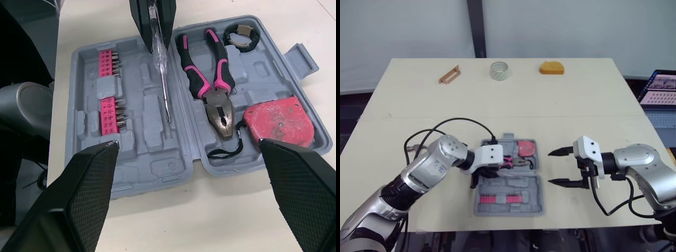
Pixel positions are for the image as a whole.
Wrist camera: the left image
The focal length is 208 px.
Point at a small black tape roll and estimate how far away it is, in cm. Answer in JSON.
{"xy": [241, 36], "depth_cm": 26.5}
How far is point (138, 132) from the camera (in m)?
0.217
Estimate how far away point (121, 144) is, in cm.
20.5
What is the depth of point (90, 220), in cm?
6.8
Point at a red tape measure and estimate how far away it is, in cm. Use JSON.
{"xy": [278, 121], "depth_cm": 19.7}
